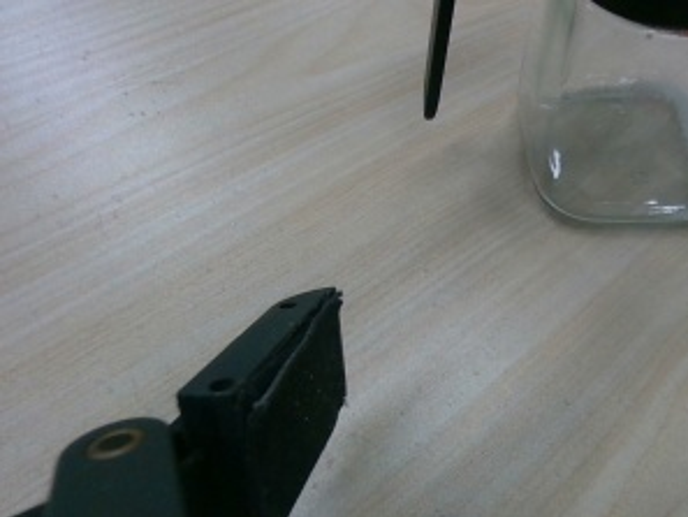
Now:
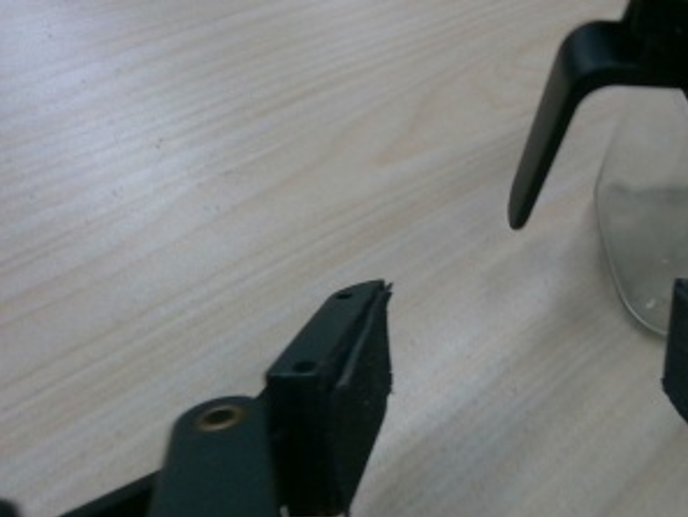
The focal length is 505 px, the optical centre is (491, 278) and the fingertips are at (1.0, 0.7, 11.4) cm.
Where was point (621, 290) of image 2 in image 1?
[539, 184]
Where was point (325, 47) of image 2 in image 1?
out of view
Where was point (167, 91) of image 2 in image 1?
[97, 8]
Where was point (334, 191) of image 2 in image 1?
[263, 97]
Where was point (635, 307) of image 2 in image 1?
[553, 198]
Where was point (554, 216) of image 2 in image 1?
[479, 119]
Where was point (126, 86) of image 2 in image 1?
[54, 3]
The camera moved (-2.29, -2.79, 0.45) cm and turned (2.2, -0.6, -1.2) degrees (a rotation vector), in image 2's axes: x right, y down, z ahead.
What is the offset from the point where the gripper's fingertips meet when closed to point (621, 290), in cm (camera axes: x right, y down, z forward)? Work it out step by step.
Same point in image 1: (539, 184)
Lens distortion: small
With the camera's turn undone = (539, 184) rotated by (-2.2, 0.6, 1.2) degrees = (546, 205)
Parallax in y = 205 − 290 = -85 px
Pixels from centre = 205 − 278 = -73 px
Depth = (focal length × move down − pixels from centre × move ahead) ÷ parallax = (505 × (-2.79) − (-73) × 0.45) ÷ (-85) = (-1408.95 − (-32.85)) ÷ (-85) = -1376.1 ÷ (-85) = 16.2 cm
Right of the camera = (x − centre x) × depth ÷ focal length = (621 − 491) × 16.2 ÷ 505 = 4.2 cm
Down from the camera = (y − centre y) × depth ÷ focal length = (290 − 278) × 16.2 ÷ 505 = 0.4 cm
Offset = (right, down, depth) − fingertips = (4.2, 0.4, 16.2) − (1.0, 0.7, 11.4) = (3.2, -0.3, 4.8) cm
Is that point where the fingertips would close? no
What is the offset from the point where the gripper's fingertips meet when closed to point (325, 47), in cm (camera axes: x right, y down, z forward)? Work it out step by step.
Same point in image 1: out of view, so can't triangulate
Depth ≈ 22.2 cm
Right of the camera = (x − centre x) × depth ÷ focal length = (325 − 491) × 22.2 ÷ 505 = -7.3 cm
Down from the camera = (y − centre y) × depth ÷ focal length = (47 − 278) × 22.2 ÷ 505 = -10.2 cm
Offset = (right, down, depth) − fingertips = (-7.3, -10.2, 22.2) − (1.0, 0.7, 11.4) = (-8.3, -10.9, 10.8) cm
Is that point where the fingertips would close? no
